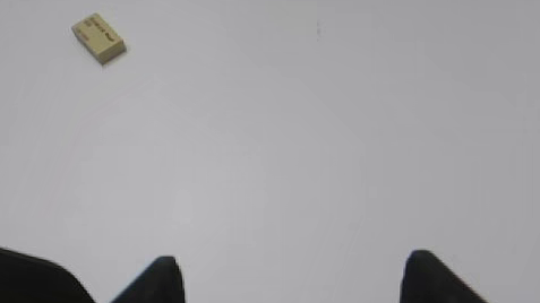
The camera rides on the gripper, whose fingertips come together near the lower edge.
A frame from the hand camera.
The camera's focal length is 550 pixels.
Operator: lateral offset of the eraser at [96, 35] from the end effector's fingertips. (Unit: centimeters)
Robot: 12.9 cm to the left
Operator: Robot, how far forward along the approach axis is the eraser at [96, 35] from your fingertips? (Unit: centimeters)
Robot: 28.9 cm
